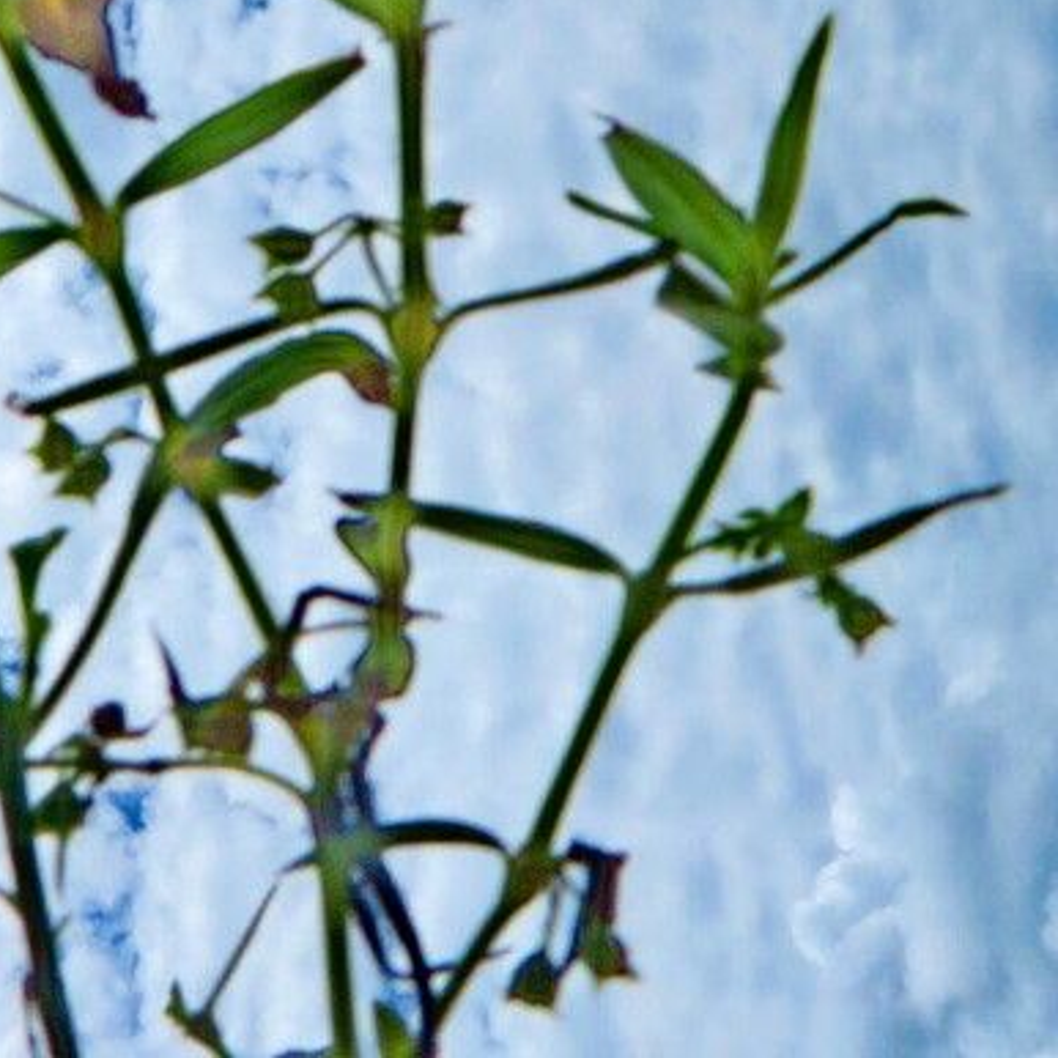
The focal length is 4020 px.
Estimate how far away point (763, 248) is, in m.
0.291
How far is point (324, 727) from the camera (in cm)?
29.4
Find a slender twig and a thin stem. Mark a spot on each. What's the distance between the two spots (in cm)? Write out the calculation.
Slender twig: pixel (607, 681), depth ≈ 29.7 cm
Thin stem: pixel (105, 267), depth ≈ 29.5 cm
Difference across the image ≈ 4.8 cm
Depth difference = 29.7 - 29.5 = 0.2 cm
Distance = √(difference across the image² + depth difference²) = √(4.8² + 0.2²) = 4.8 cm
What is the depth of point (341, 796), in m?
0.303
